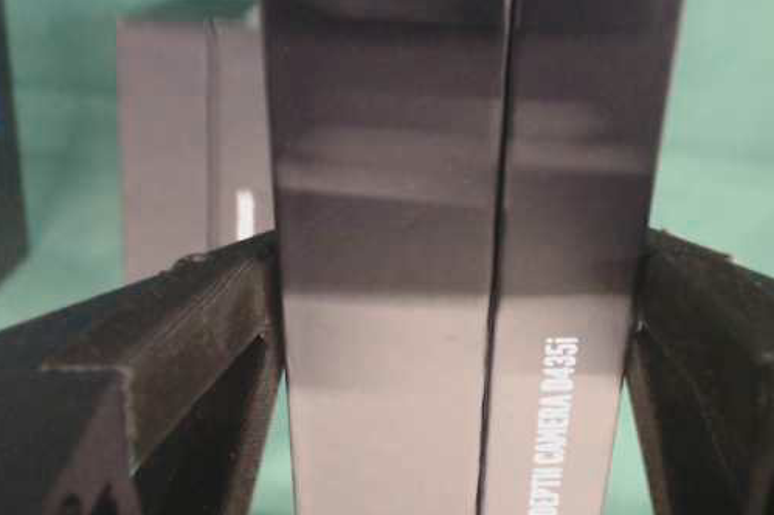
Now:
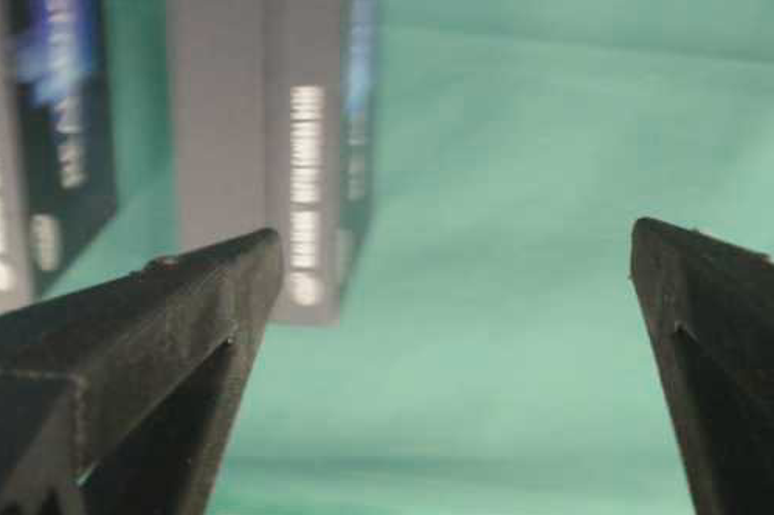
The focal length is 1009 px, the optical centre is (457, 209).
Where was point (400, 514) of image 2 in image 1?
out of view
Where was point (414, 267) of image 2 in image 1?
hidden
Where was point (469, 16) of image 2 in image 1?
hidden
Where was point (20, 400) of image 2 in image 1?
on the gripper
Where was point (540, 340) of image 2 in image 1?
hidden
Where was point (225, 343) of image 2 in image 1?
on the gripper
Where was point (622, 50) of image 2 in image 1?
[756, 162]
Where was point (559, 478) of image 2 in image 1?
out of view
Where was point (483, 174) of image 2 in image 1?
hidden
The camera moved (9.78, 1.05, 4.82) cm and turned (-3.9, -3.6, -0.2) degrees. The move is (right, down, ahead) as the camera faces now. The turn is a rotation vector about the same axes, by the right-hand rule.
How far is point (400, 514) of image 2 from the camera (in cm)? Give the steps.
Same point in image 1: out of view, so can't triangulate
Depth: about 47.8 cm
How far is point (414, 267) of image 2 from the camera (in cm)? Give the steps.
Same point in image 1: hidden, so can't triangulate
Depth: about 42.9 cm
